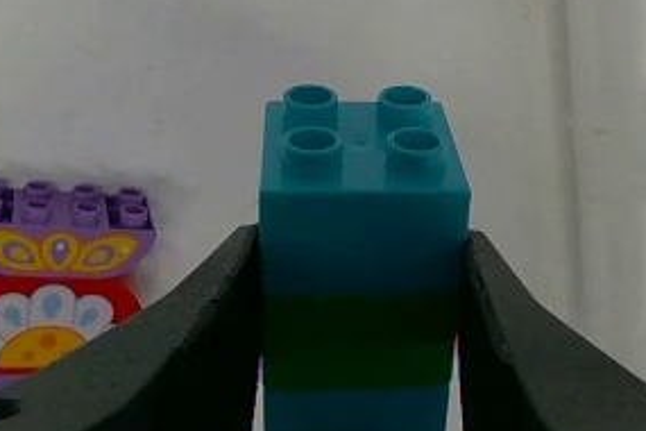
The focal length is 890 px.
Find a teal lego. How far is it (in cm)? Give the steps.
Pixel: (363, 182)
Edges: (261, 190), (470, 190)
Size in the image = 470 - 261 = 209 px
True size: about 3.1 cm
Distance = focal length * true size / size in the image = 890 * 3.1 / 209 = 13.2 cm
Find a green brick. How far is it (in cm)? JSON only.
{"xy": [372, 341], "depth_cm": 14.2}
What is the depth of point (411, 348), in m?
0.14
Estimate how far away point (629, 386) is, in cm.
8.4
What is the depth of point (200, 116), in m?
0.34
